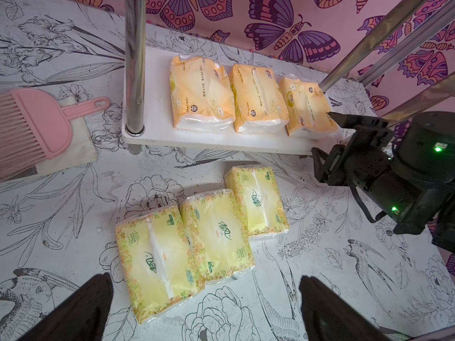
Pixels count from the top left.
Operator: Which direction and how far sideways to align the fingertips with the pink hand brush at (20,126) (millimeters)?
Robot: 288mm to the left
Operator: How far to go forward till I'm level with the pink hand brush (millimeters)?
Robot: 245mm
